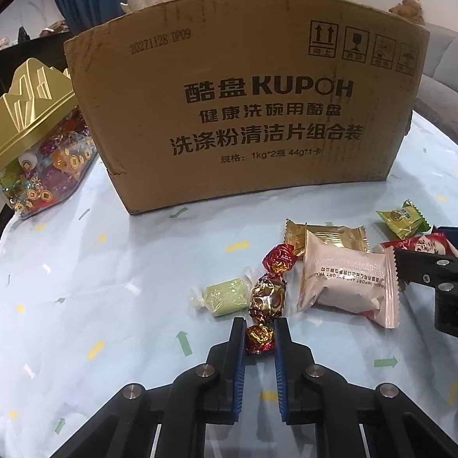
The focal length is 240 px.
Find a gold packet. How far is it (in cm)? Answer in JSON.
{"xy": [354, 239], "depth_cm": 15.3}
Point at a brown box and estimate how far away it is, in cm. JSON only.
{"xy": [202, 98], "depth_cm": 11.2}
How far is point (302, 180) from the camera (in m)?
0.182
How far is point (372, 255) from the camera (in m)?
0.126
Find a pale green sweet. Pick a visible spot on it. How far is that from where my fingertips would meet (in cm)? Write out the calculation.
Where the fingertips would meet: pixel (259, 327), depth ≈ 13.1 cm
Pale green sweet: pixel (226, 297), depth ≈ 13.3 cm
Forward = object depth - fingertip depth = 13.3 - 13.1 = 0.2 cm
Right of the fingertips ≈ -1.8 cm
Down from the fingertips ≈ -1.6 cm
Straight-line distance = √(forward² + right² + down²) = √(0.2² + (-1.8)² + (-1.6)²) = 2.4 cm
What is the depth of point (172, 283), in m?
0.144
